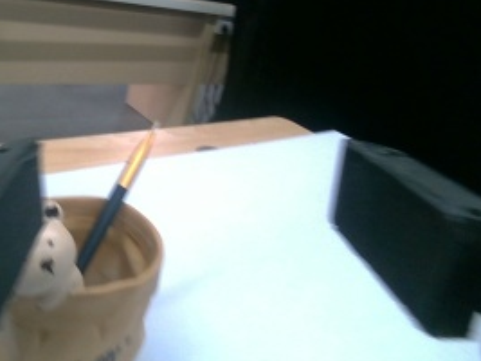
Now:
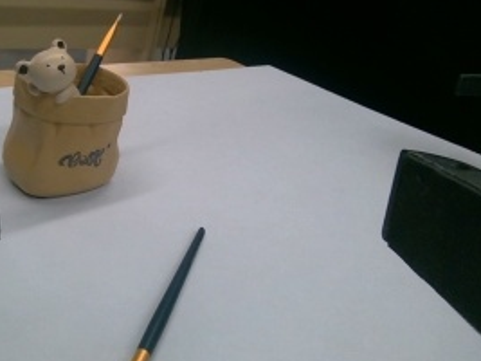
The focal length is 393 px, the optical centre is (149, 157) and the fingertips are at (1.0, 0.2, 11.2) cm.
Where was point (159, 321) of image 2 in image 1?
out of view
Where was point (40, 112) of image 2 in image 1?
[18, 317]
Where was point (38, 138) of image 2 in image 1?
[16, 348]
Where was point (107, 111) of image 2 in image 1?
[124, 303]
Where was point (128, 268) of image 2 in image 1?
out of view
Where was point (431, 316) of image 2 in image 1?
out of view
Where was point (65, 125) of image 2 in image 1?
[56, 332]
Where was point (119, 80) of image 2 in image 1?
[148, 231]
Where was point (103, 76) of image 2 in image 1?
[126, 217]
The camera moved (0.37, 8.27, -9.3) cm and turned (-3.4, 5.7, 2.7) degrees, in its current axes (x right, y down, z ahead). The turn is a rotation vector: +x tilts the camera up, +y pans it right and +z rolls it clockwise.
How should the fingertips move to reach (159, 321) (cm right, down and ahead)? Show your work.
Match in image 1: out of view, so can't triangulate
Estimated depth ≈ 19.8 cm
Right of the camera = (x − centre x) × depth ÷ focal length = (159 − 149) × 19.8 ÷ 393 = 0.5 cm
Down from the camera = (y − centre y) × depth ÷ focal length = (321 − 157) × 19.8 ÷ 393 = 8.3 cm
From the fingertips = (right, down, depth) − fingertips = (0.5, 8.3, 19.8) − (1.0, 0.2, 11.2) = (-0.5, 8.1, 8.6) cm
Is that point where the fingertips would close? no
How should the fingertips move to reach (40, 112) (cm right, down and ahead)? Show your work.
Match in image 1: (18, 317)
Lens distortion: small
With the camera's turn undone = (18, 317) rotated by (3.4, -5.7, -2.7) degrees = (-16, 303)
Parallax in y = 303 − 112 = 191 px
Pixels from centre = 303 − 157 = 146 px
Depth = (focal length × move down − pixels from centre × move ahead) ÷ parallax = (393 × 8.27 − 146 × (-9.3)) ÷ 191 = (3250.11 − (-1357.8)) ÷ 191 = 4607.91 ÷ 191 = 24.1 cm
Right of the camera = (x − centre x) × depth ÷ focal length = (40 − 149) × 24.1 ÷ 393 = -6.7 cm
Down from the camera = (y − centre y) × depth ÷ focal length = (112 − 157) × 24.1 ÷ 393 = -2.8 cm
From the fingertips = (right, down, depth) − fingertips = (-6.7, -2.8, 24.1) − (1.0, 0.2, 11.2) = (-7.7, -3.0, 12.9) cm
Is that point where the fingertips would close? no
